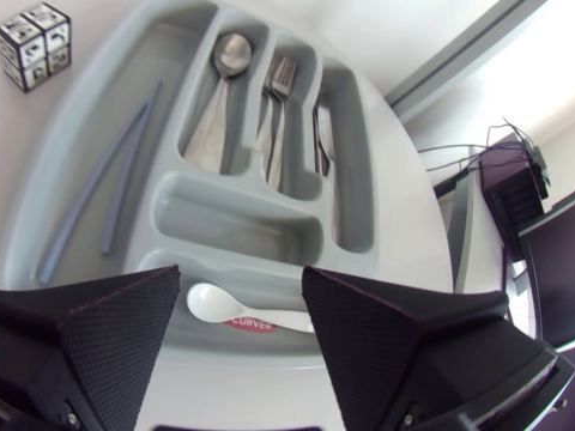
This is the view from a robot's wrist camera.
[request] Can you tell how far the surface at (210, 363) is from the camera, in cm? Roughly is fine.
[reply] Approx. 15 centimeters.
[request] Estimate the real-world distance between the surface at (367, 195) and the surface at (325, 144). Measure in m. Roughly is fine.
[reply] Approx. 0.09 meters.
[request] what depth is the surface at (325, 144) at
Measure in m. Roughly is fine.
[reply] Approx. 0.32 meters.
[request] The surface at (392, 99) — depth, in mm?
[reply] Approx. 511 millimeters.
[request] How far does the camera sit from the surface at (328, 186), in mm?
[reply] Approx. 229 millimeters.
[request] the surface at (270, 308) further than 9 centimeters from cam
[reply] Yes.
